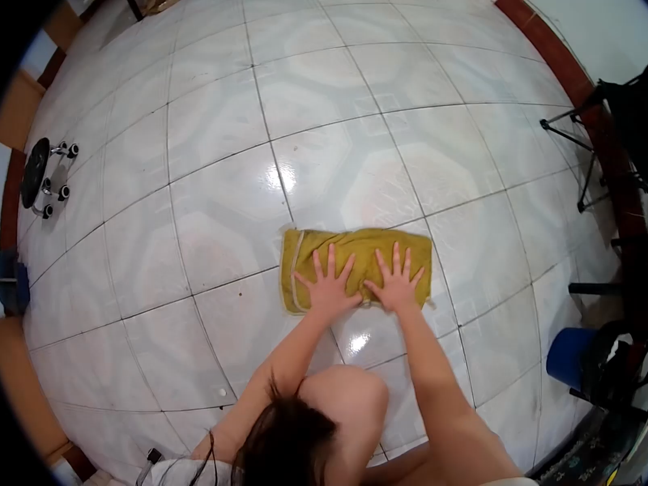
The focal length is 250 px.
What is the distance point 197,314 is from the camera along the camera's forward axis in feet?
1.792

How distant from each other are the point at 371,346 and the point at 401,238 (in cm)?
26.3

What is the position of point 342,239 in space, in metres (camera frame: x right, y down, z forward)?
(0.041, -0.007, 0.550)

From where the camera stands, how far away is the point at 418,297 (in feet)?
1.762

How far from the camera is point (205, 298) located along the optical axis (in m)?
0.548

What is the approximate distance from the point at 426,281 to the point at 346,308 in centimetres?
20.5

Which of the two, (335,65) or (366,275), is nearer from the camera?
(366,275)

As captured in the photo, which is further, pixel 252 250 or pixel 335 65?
pixel 335 65

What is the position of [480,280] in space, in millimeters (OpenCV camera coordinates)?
(404, 100, 553)

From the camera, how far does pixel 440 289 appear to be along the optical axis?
1.805 feet

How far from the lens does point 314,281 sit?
534mm

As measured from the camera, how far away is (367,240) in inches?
21.86

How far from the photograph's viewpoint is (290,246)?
552 millimetres

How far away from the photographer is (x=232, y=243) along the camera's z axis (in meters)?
0.559

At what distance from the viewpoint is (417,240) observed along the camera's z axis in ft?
1.838

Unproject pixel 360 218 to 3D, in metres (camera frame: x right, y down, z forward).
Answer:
(0.083, -0.057, 0.568)

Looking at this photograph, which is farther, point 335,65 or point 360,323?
point 335,65

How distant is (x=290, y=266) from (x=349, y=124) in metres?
0.383

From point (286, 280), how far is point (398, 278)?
0.818ft

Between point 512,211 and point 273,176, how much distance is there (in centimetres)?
67.3

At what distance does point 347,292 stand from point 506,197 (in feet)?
1.775
